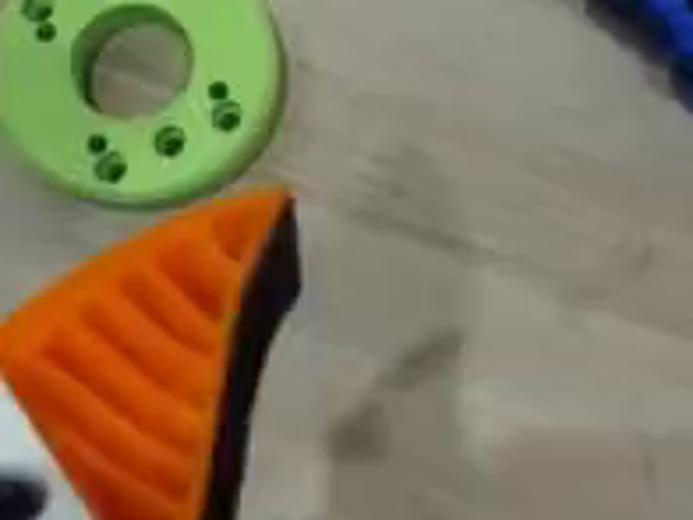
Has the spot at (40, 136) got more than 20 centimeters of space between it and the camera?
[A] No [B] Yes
[B] Yes

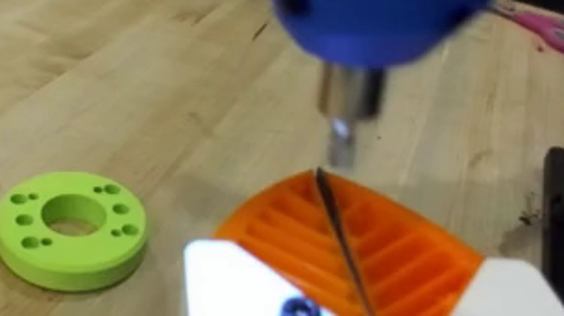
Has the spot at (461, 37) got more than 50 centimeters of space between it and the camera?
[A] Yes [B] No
[A] Yes

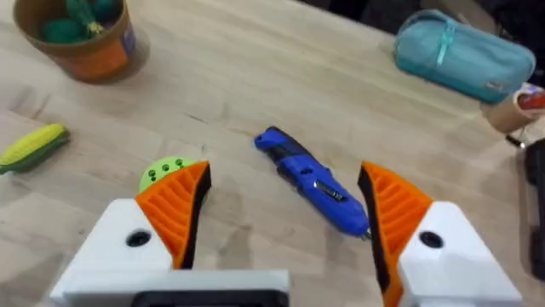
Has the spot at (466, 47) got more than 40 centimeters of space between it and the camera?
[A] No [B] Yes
[B] Yes

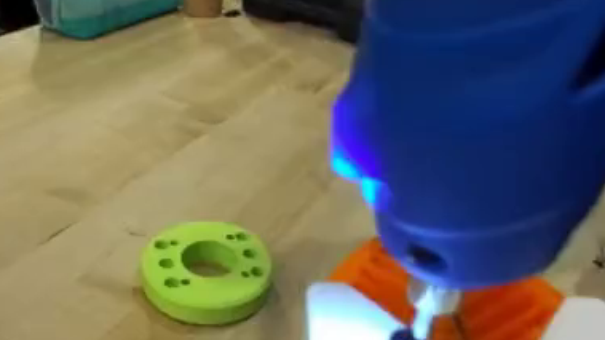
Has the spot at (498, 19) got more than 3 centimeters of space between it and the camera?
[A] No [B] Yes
[B] Yes

